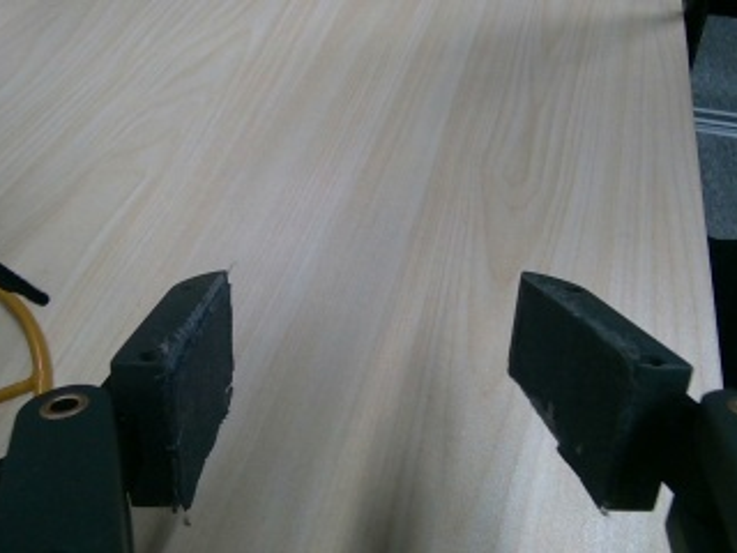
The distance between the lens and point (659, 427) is 7.4 centimeters.
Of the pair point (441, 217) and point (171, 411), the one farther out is point (441, 217).
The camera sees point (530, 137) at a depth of 22.9 centimeters.
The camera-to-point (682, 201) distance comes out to 20.7 centimeters.
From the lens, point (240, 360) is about 16.4 centimeters away.
